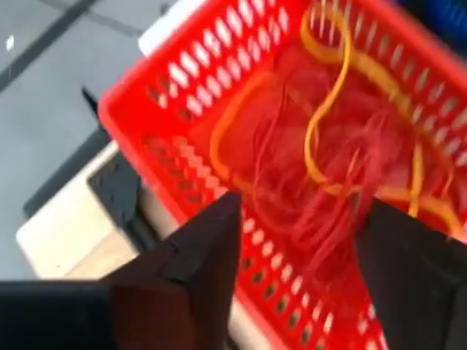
teleop check: sideways distance from claw to the red basket at 238,74?
1. 1.0 inches left 2. 1.0 inches right
Answer: 1.
Along the gripper's forward direction, how far do the fingertips have left to the red basket at 238,74?
1. 1.9 inches 2. 3.9 inches
Answer: 2.
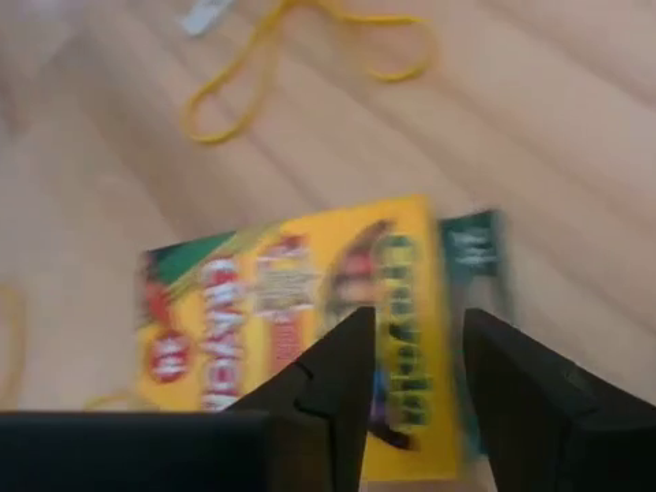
teleop check: sideways distance from claw to the box at 295,321?
1. 1.4 inches right 2. 1.4 inches left
Answer: 2.
Along the gripper's forward direction, how far do the fingertips have left to the box at 295,321?
Answer: 0.4 inches.
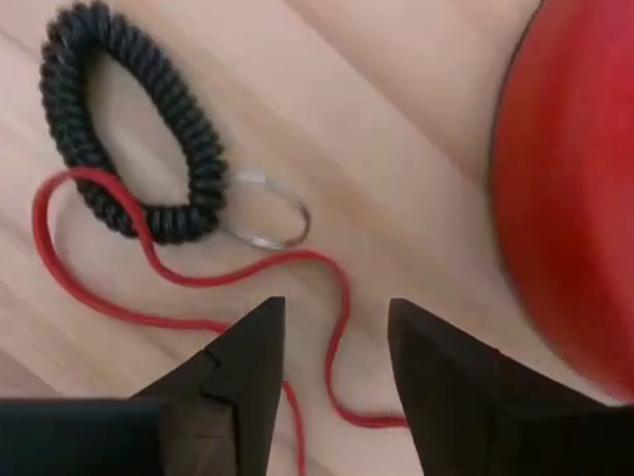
teleop check: sideways distance from claw to the tall desk lamp at 625,185?
1. 2.2 inches right 2. 2.2 inches left
Answer: 1.
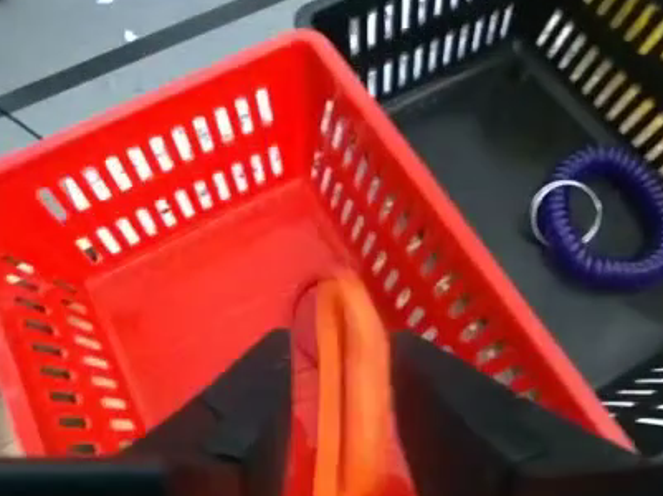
teleop check: sideways distance from claw to the black basket at 539,111?
1. 3.4 inches left 2. 3.4 inches right
Answer: 2.
